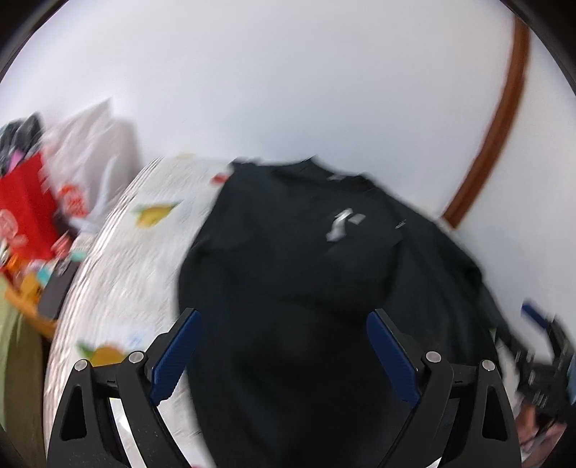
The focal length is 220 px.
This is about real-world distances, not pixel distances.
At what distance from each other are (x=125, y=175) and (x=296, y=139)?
16.18 inches

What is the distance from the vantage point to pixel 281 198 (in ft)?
1.18

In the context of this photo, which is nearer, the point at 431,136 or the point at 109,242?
the point at 109,242

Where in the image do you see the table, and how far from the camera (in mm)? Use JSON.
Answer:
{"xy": [119, 259], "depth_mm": 222}

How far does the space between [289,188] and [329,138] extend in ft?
0.61

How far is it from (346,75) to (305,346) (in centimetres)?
50.1

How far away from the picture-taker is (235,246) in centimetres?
26.3

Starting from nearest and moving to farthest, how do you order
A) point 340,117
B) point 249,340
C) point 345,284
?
1. point 249,340
2. point 345,284
3. point 340,117

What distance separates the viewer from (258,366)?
18.1cm

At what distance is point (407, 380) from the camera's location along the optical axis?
0.06 meters

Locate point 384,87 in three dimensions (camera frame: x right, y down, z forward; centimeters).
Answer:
(23.0, -36.8, 36.8)

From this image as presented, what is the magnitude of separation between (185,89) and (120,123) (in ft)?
0.58

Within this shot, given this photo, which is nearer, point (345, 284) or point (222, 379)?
point (222, 379)

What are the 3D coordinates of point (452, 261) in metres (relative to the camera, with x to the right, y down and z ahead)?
(0.383, 0.030, 0.394)

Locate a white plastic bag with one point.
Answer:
(97, 151)

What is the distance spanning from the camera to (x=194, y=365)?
0.17 meters

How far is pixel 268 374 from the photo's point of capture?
17.8 centimetres

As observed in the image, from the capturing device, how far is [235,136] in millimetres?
439

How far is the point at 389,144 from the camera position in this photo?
1.570 ft
